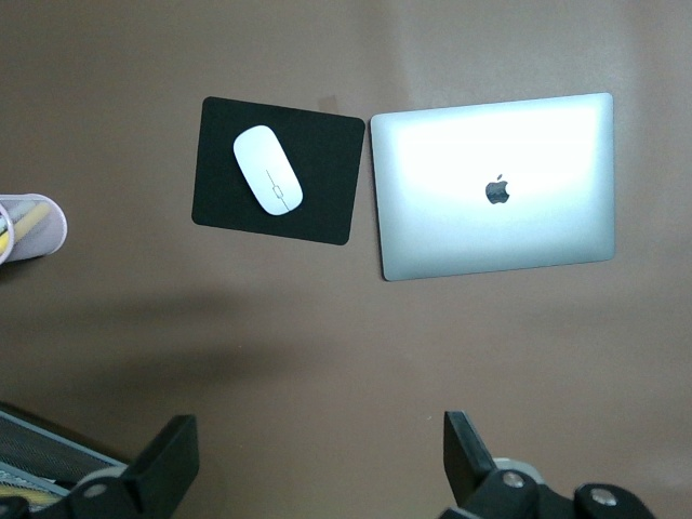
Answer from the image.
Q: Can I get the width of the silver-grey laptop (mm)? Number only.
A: 210
